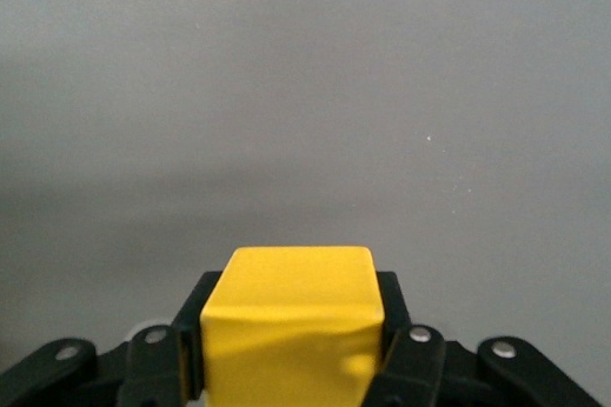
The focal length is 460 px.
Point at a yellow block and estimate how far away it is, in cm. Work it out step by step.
Position in the image: (294, 314)
Endpoints: (203, 334), (380, 334)
Span in pixels = 380 - 203 = 177 px
True span: about 4.7 cm
Distance = focal length * true span / span in pixels = 460 * 4.7 / 177 = 12.2 cm
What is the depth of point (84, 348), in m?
0.111
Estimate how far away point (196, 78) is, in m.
0.538
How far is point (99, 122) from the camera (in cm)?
55.3
